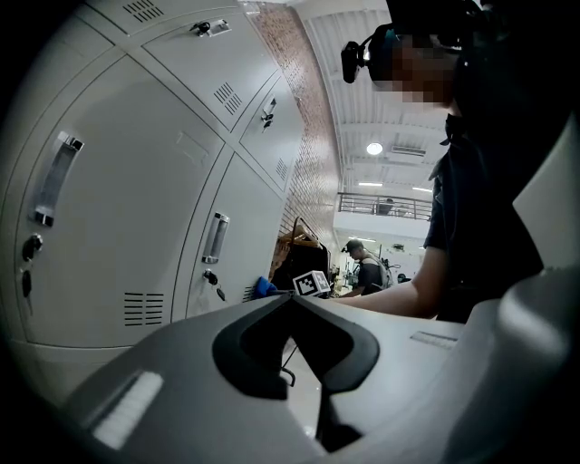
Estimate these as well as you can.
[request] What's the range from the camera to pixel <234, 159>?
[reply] 0.28 meters
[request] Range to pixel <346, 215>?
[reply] 5.05 meters
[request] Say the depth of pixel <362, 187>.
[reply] 5.18 meters
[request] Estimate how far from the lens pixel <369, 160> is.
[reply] 4.28 meters
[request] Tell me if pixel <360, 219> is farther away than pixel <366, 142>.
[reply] Yes
